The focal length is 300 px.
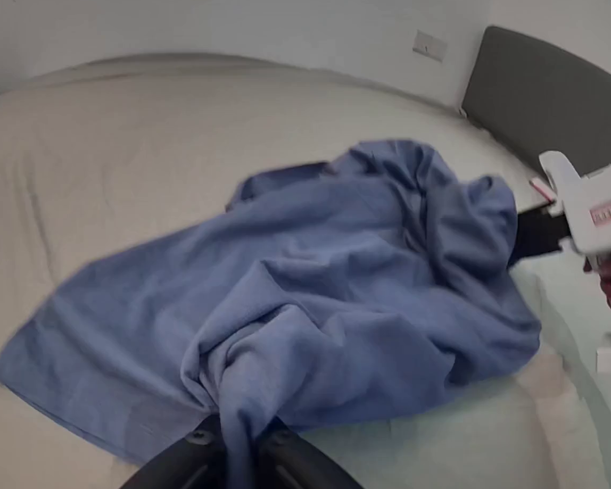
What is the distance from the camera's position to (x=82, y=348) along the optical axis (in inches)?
5.81

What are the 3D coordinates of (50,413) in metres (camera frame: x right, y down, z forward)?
(-0.151, 0.100, 0.115)

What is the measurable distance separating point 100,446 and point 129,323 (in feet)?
0.27

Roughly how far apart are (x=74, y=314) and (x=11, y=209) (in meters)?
0.21

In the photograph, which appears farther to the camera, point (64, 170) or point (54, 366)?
point (64, 170)

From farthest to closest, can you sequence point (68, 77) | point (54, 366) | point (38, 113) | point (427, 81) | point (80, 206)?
point (427, 81) > point (68, 77) > point (38, 113) > point (80, 206) > point (54, 366)

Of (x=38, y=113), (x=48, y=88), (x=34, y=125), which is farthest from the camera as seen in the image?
(x=48, y=88)

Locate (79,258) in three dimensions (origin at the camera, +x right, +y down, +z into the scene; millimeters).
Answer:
(-192, 7, 209)

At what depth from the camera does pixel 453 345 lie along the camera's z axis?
0.630 feet

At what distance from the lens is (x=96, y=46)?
84.5 cm

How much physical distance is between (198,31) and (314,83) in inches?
20.98

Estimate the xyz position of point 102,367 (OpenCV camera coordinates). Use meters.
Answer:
(-0.123, 0.074, 0.144)

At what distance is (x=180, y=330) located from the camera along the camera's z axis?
17.1cm

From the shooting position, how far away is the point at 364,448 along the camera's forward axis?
0.16 metres

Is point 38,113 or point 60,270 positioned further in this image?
point 38,113

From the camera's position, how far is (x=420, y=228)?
0.945 ft

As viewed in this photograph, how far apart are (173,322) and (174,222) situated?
126mm

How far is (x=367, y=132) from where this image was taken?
601mm

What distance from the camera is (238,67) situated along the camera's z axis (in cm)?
90.7

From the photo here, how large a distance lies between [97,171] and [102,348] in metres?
0.27

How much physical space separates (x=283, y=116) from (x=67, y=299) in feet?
1.66

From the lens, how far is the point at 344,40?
1.10 m

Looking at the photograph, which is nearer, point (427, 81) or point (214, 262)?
point (214, 262)
